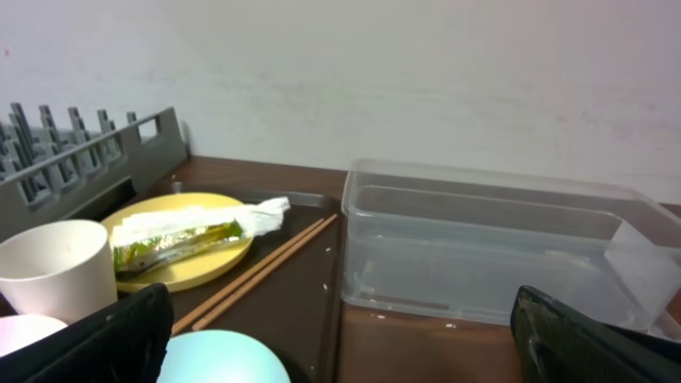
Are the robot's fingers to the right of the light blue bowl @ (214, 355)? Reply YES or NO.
YES
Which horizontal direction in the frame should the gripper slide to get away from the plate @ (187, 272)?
right
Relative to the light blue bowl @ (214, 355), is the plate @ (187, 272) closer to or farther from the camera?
farther
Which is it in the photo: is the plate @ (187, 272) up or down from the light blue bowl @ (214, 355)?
up
